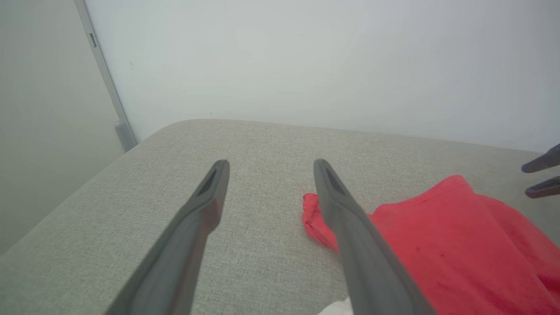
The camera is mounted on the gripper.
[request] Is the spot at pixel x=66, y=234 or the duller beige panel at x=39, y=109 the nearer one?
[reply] The spot at pixel x=66, y=234
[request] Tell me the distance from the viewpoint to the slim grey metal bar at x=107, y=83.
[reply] ~67.7 cm
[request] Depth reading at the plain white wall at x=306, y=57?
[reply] ~54.0 cm
